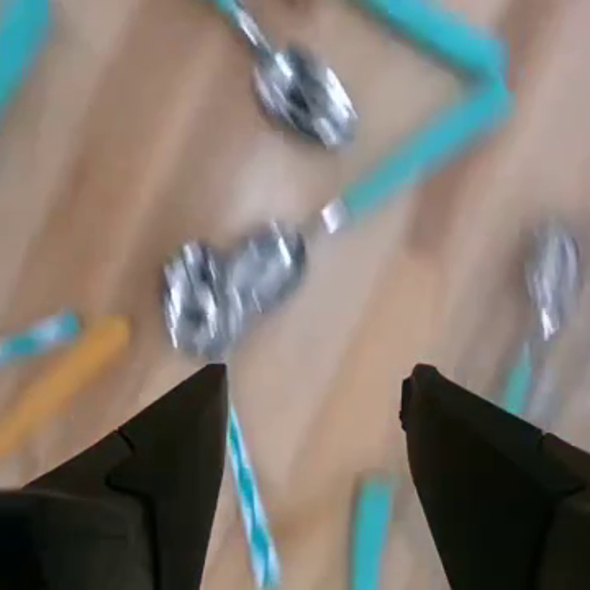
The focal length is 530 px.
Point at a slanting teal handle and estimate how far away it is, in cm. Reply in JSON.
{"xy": [474, 117], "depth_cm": 29.9}
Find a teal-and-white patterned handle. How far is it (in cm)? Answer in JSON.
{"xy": [58, 328], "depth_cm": 26.3}
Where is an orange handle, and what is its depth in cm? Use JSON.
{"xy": [48, 394], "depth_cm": 26.6}
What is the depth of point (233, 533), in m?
0.307
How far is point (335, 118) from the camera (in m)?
0.274
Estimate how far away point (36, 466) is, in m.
0.277
